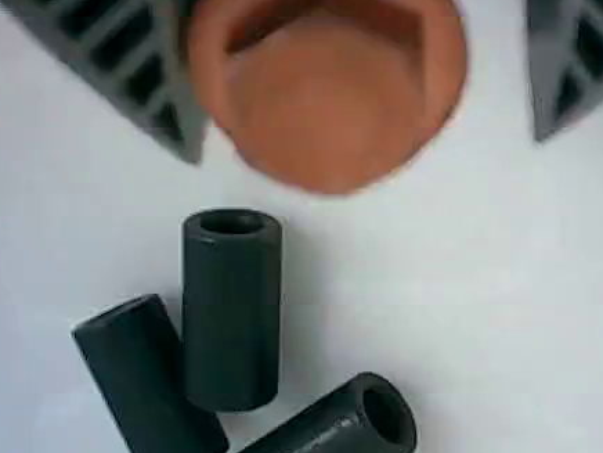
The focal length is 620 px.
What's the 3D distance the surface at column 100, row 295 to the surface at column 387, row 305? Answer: 106 mm
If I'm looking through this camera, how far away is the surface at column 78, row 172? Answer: 241 mm
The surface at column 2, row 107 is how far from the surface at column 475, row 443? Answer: 221 mm
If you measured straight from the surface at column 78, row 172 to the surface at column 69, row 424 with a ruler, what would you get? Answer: 94 mm
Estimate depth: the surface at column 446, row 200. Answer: 243 mm
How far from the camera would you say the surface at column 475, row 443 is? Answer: 229 mm
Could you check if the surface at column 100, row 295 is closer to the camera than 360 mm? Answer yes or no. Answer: Yes
